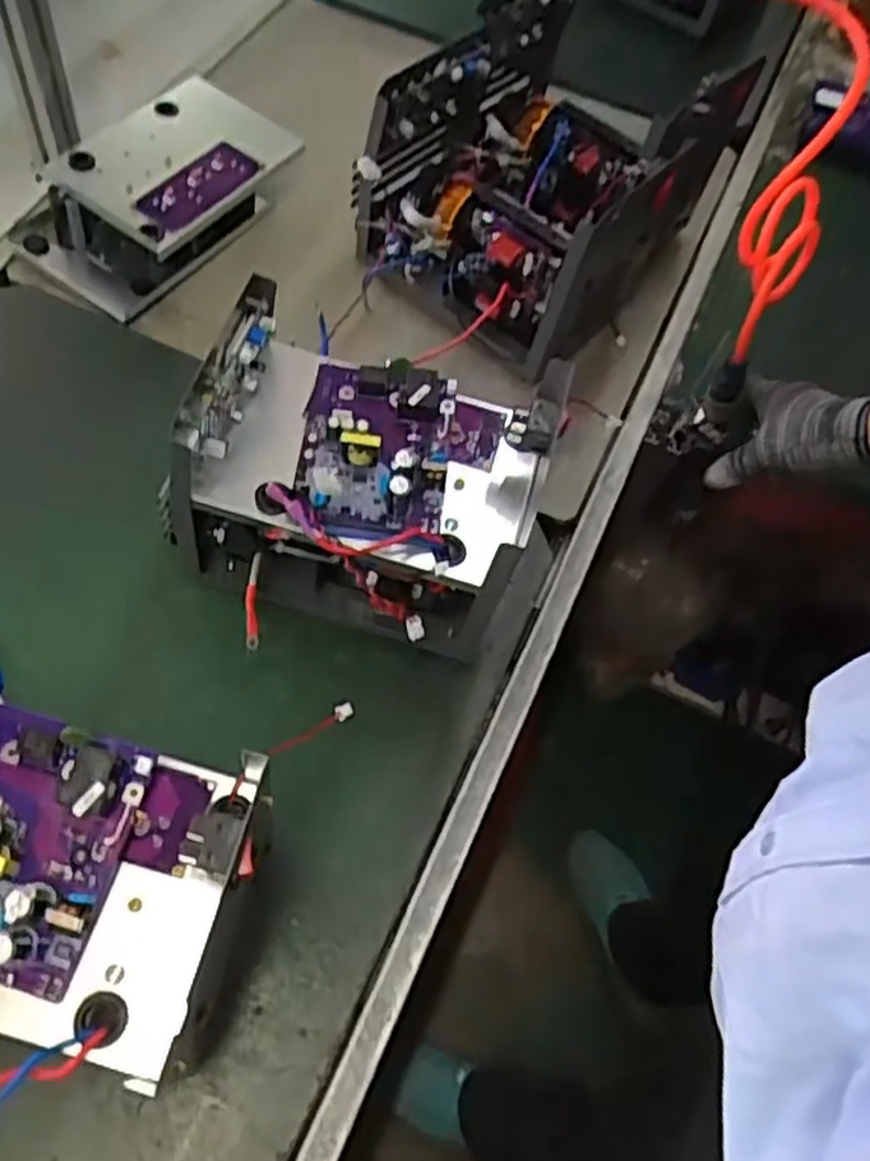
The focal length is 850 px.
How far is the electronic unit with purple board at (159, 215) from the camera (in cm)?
82.6
